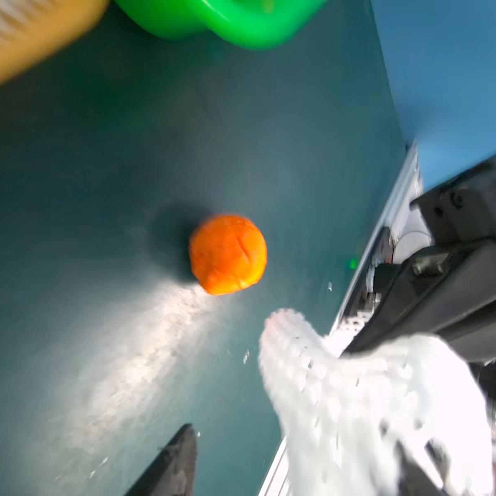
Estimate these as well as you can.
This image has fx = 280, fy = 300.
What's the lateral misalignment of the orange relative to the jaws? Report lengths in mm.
45 millimetres left
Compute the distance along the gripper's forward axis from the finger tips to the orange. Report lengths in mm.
139 millimetres
